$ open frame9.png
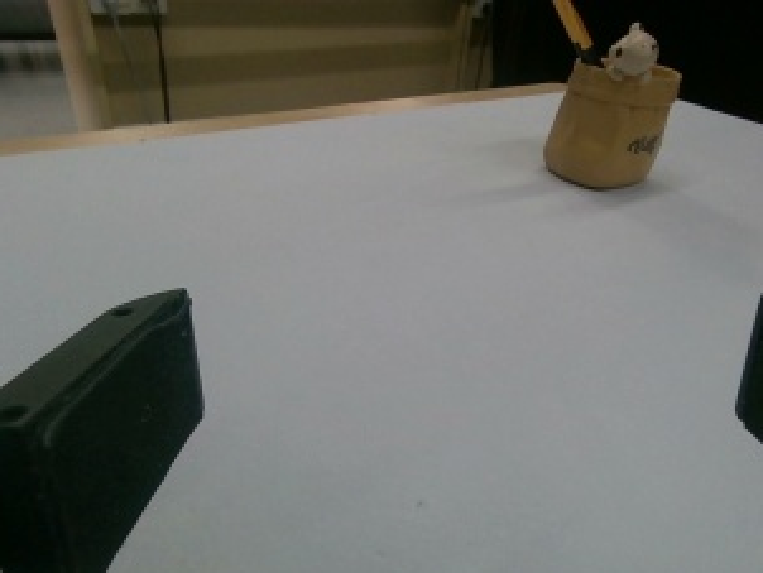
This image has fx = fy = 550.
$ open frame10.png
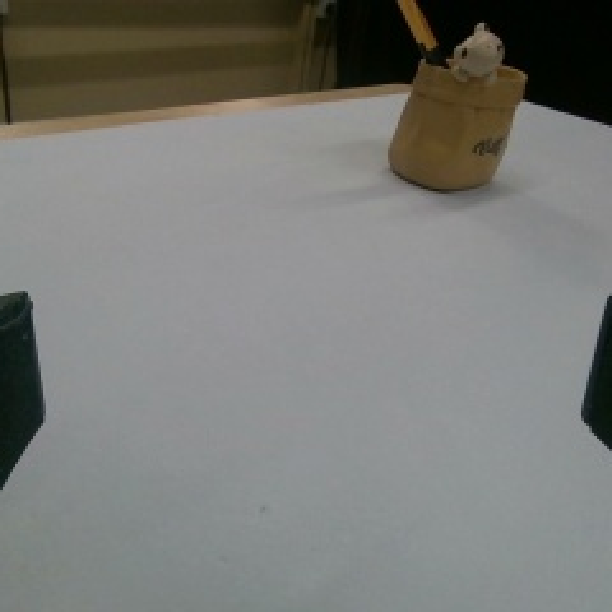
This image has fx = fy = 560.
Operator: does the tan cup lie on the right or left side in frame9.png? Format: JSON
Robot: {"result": "right"}
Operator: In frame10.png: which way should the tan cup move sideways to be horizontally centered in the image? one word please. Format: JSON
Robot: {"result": "left"}
